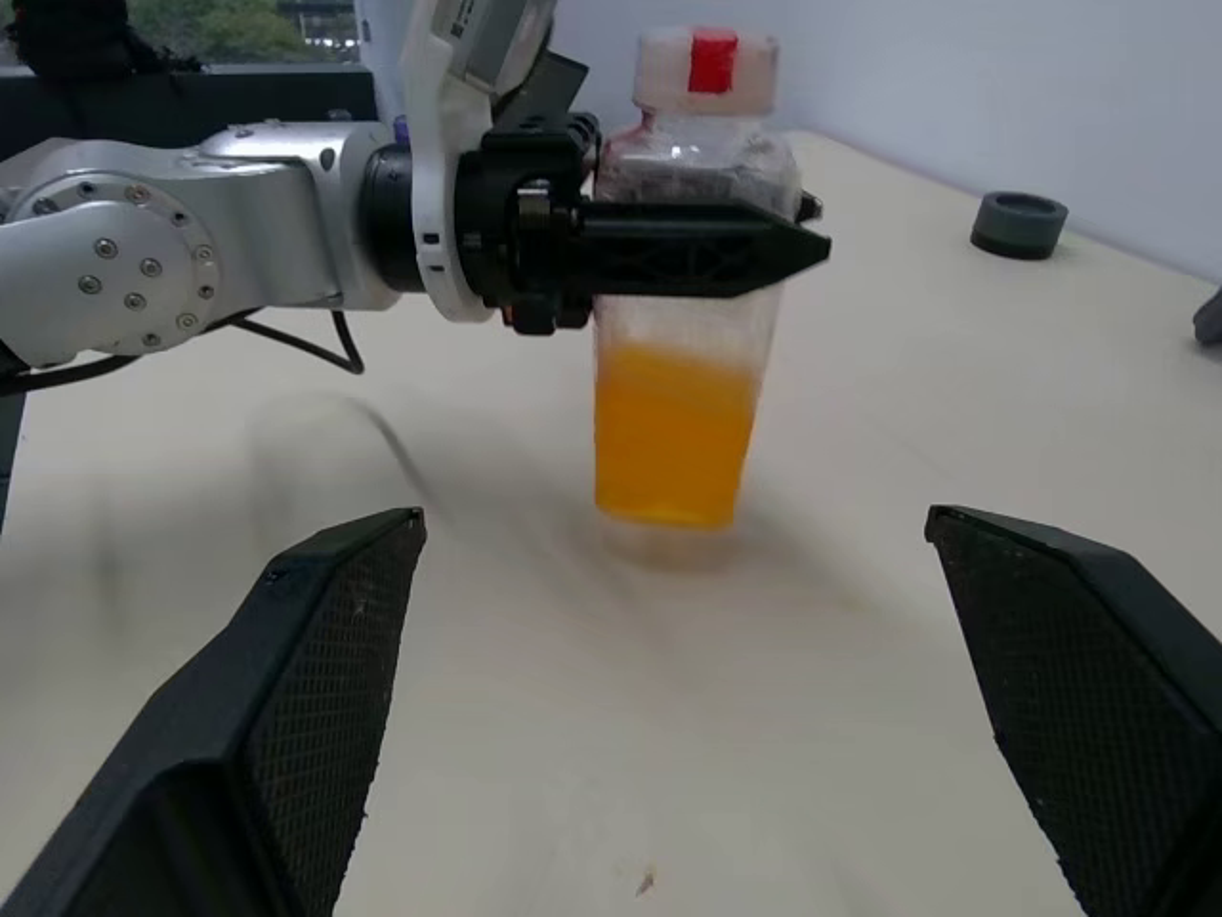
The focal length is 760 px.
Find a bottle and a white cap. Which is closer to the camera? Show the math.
Bottle: pixel (680, 362), depth ≈ 24.9 cm
White cap: pixel (694, 71), depth ≈ 20.7 cm
Comparison: 20.7 < 24.9
Answer: white cap
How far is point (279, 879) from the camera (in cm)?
6.2
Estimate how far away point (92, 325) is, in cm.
22.5
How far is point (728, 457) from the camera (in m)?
0.279
